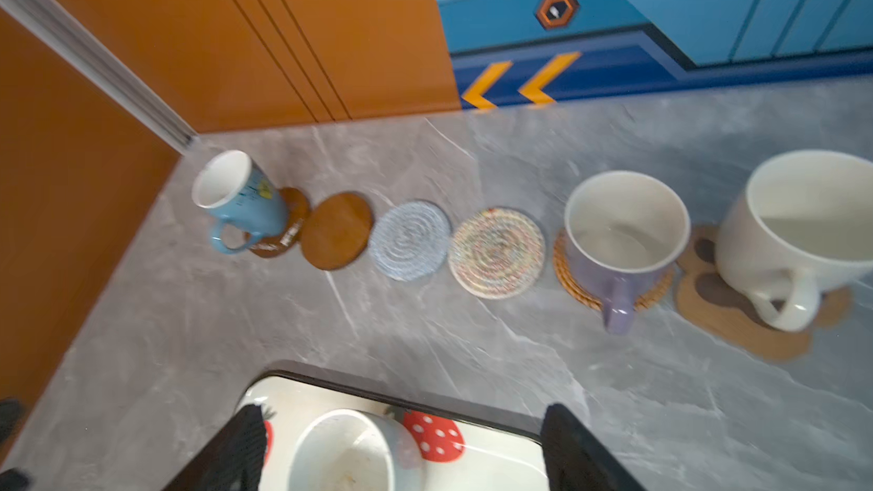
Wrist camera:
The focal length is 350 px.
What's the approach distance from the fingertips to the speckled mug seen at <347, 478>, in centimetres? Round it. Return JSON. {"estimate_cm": 14}
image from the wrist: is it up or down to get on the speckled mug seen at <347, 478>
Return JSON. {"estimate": "down"}
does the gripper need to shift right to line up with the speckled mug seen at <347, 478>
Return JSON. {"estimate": false}
